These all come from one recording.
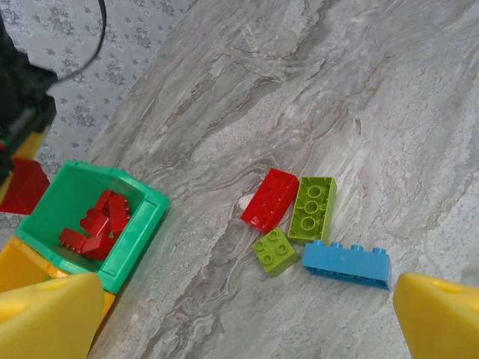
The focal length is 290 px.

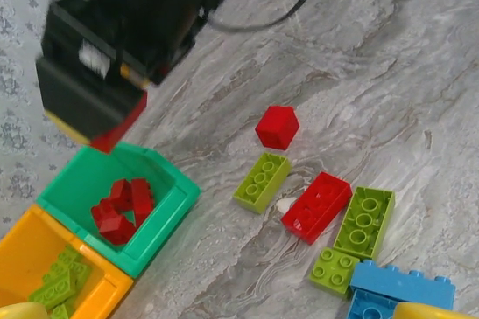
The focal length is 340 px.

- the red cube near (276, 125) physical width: 4.3 cm.
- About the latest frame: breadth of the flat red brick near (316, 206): 3.7 cm.
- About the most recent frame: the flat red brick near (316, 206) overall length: 6.7 cm.
